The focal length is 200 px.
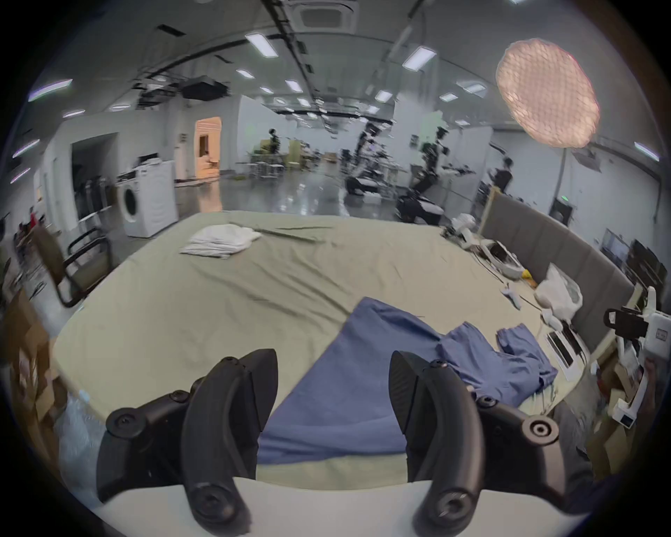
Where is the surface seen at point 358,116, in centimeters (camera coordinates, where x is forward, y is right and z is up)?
(596.2, 85.6, 572.3)

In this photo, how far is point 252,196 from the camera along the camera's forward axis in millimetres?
3381

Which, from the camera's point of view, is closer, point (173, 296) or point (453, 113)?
point (173, 296)

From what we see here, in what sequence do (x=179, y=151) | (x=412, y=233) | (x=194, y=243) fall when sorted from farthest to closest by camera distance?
1. (x=179, y=151)
2. (x=412, y=233)
3. (x=194, y=243)

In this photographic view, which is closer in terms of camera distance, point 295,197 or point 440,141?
point 440,141

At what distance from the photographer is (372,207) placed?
129.72 inches

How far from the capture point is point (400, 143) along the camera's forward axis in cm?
502.2

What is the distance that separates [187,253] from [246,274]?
1.021 ft

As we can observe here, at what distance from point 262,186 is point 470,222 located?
4.443 m

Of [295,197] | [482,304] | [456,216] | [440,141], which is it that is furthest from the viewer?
[295,197]

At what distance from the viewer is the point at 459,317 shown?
47.8 cm

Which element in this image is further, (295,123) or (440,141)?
(295,123)

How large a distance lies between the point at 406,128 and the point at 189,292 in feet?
21.632

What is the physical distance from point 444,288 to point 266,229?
29.35 inches

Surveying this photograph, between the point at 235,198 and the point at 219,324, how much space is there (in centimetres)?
359.1

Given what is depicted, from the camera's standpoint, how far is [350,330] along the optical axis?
41.3 centimetres

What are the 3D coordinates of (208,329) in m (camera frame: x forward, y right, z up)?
(0.361, -0.277, -0.131)

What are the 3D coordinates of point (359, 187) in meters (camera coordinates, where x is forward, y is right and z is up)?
(3.823, 0.490, 1.676)

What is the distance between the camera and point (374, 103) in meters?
5.689

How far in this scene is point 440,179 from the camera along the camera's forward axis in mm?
3447

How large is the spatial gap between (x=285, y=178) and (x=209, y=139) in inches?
142.67

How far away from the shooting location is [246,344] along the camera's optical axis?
352 millimetres

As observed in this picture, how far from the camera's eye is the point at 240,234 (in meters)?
0.715
